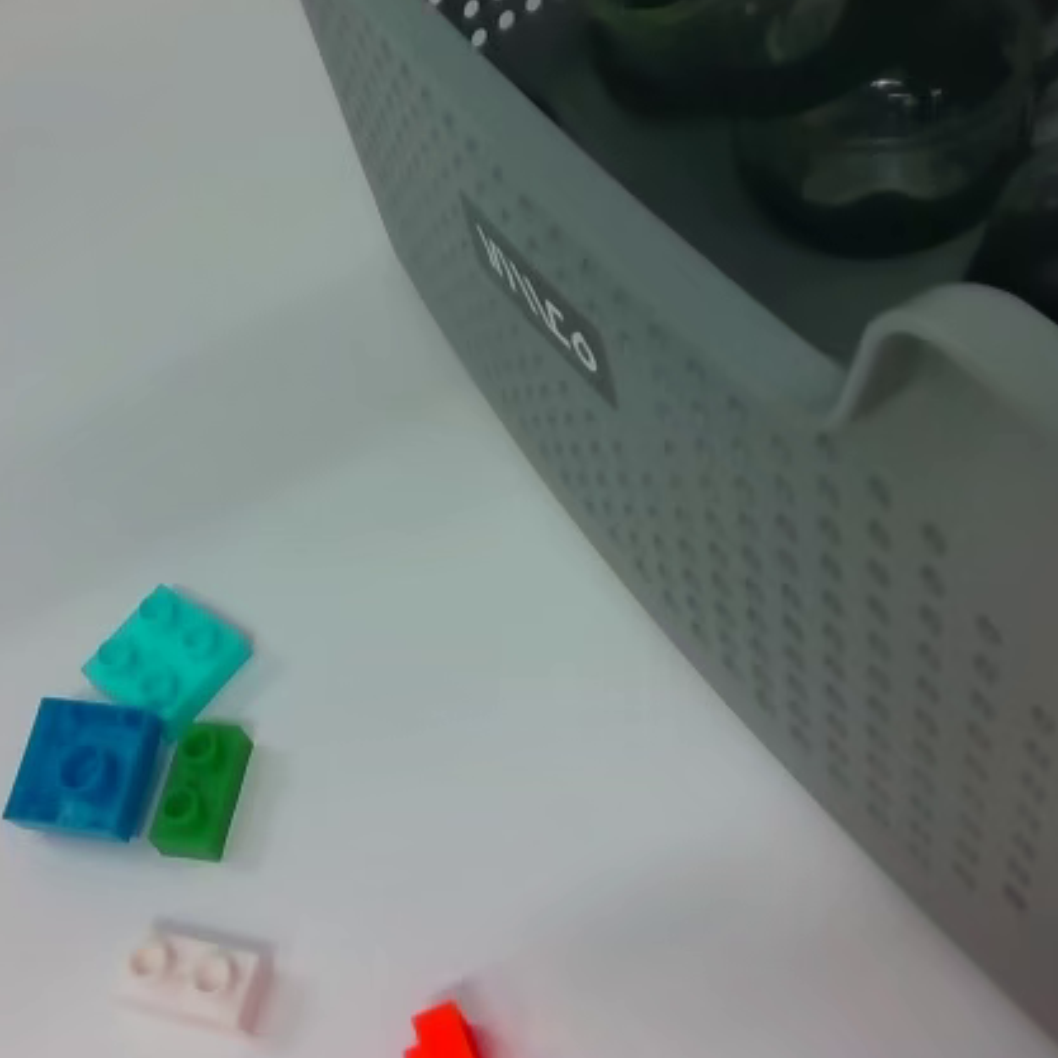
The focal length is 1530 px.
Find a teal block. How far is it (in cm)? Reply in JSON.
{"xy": [168, 653], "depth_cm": 39.0}
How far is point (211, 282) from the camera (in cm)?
48.3
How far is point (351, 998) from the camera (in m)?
0.333
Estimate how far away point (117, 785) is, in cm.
36.9
